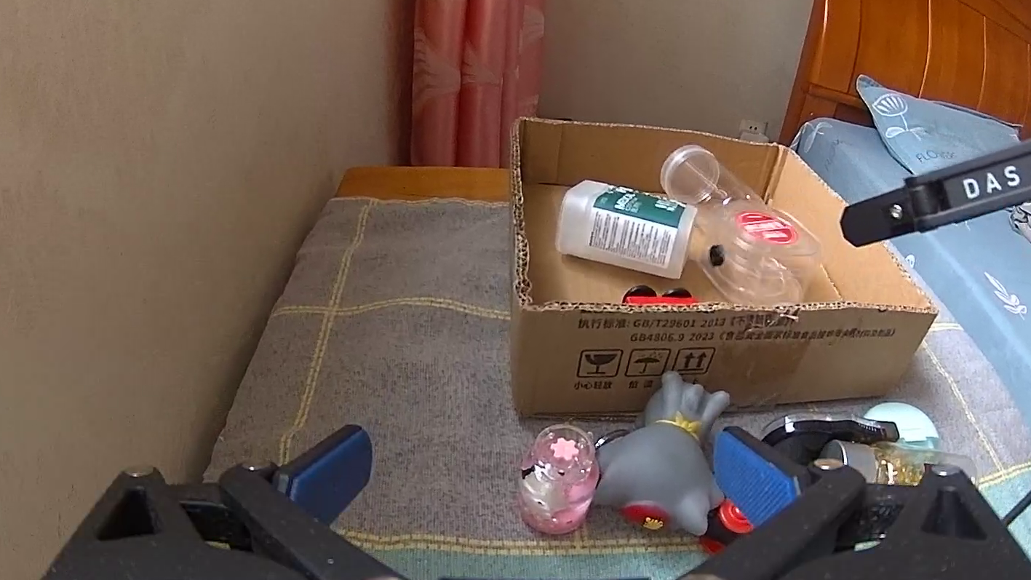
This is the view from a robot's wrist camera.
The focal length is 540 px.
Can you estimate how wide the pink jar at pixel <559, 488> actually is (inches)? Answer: 1.3in wide.
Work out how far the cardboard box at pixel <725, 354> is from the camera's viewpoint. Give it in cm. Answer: Its depth is about 25.6cm.
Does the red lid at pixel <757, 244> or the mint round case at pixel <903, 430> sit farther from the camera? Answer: Looks like the red lid.
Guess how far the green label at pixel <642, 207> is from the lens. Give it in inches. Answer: 12.8in or so.
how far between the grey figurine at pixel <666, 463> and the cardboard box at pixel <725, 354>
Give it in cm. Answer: 6.9cm
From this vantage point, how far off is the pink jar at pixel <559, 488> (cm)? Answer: 20.8cm.
